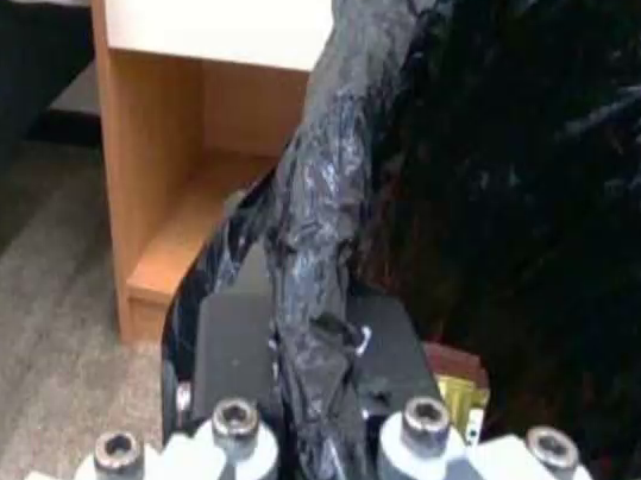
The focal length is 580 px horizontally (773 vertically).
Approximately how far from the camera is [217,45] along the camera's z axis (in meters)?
0.508

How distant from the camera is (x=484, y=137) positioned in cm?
19.6

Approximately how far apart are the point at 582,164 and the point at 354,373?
0.134 meters

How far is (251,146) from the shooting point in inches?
35.08

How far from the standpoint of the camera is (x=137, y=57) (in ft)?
1.961

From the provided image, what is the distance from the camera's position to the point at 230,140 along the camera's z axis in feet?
2.913

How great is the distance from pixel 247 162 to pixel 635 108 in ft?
2.328

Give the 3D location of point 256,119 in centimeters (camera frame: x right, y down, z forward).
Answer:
(-9.9, -13.5, 87.3)

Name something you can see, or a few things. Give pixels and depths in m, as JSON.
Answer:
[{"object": "black liner", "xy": [574, 132], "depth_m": 0.202}]

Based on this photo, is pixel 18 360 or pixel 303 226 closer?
pixel 303 226

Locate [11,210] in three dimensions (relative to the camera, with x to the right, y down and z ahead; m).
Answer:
(-0.480, -0.035, 0.845)

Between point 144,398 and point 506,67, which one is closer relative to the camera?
point 506,67

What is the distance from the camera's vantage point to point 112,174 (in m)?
0.585

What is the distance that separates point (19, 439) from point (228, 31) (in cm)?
37.8

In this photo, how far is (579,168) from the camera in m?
0.207

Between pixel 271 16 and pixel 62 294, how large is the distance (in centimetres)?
42.4

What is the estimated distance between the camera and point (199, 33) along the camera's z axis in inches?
19.90

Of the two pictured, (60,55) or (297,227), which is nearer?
(297,227)
